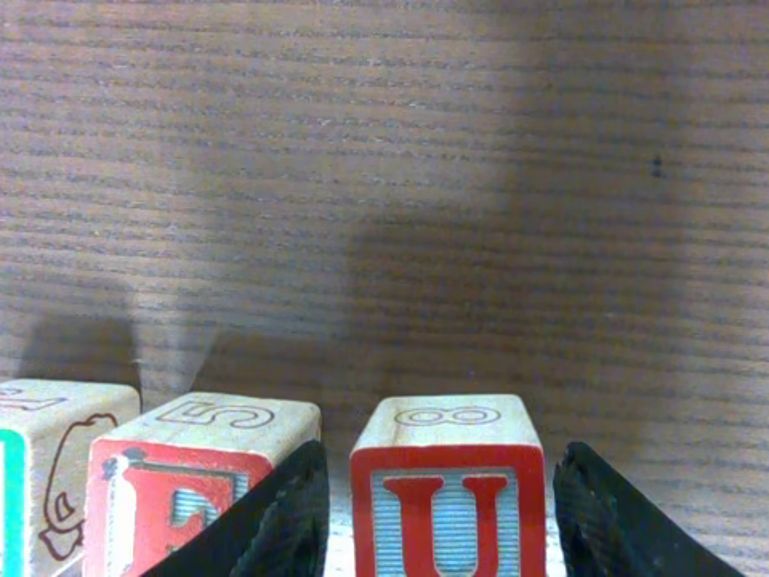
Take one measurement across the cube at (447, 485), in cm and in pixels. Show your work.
Physical size ≈ 2.9 cm
Edges: (351, 485), (543, 485)
Size in pixels = 543 - 351 = 192 px
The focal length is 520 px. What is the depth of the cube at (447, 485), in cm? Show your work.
Distance = focal length · physical size / size in pixels = 520 · 2.9 / 192 = 7.9 cm
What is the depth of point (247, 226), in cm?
10.9
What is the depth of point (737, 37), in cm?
10.3
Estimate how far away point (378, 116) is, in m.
0.107
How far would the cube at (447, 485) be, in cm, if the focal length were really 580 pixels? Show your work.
Distance = focal length · physical size / size in pixels = 580 · 2.9 / 192 = 8.8 cm
